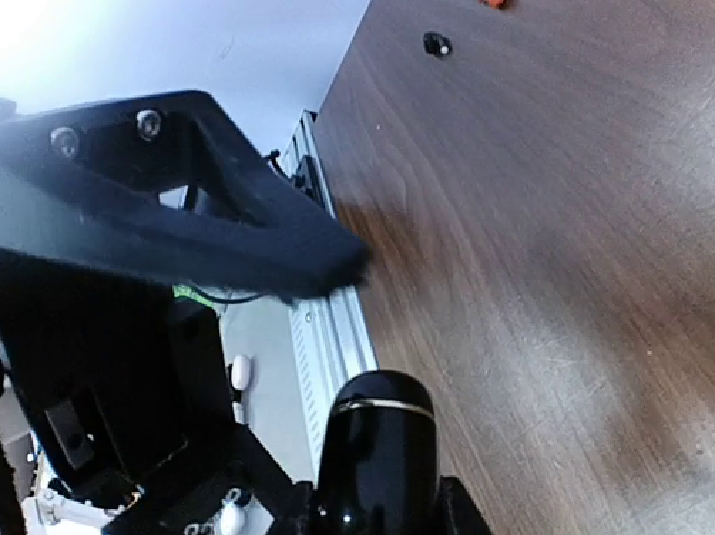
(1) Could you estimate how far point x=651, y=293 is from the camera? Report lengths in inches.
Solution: It's 6.4 in away.
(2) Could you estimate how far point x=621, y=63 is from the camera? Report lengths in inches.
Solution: It's 7.4 in away.
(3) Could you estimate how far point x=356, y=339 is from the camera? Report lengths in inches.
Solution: It's 15.1 in away.
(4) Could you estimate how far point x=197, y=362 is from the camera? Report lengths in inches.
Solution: It's 5.8 in away.
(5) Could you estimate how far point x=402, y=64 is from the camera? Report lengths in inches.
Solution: It's 16.1 in away.
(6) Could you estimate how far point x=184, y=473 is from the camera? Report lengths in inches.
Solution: It's 5.6 in away.
